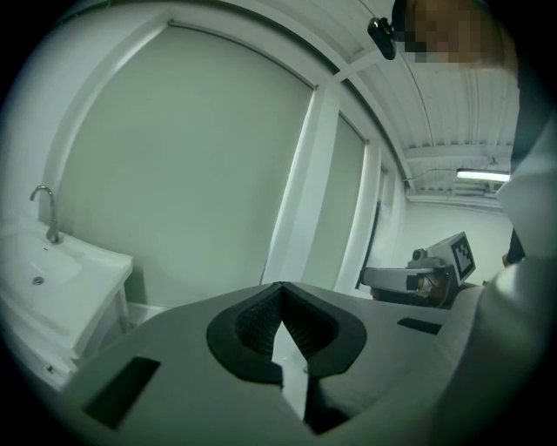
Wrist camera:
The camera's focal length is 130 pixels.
depth reading for the point at column 206, row 176: 688 mm
depth of the point at column 350, row 254: 1445 mm
the point at column 275, row 98 z-depth: 830 mm
the point at column 370, row 266 camera depth: 1899 mm
the point at column 262, row 125 depth (from camera): 816 mm
measured distance the point at column 207, row 145 to the point at column 370, row 266: 2634 mm
less depth (the point at column 207, row 145 vs the point at column 310, row 156): the point at column 207, row 145
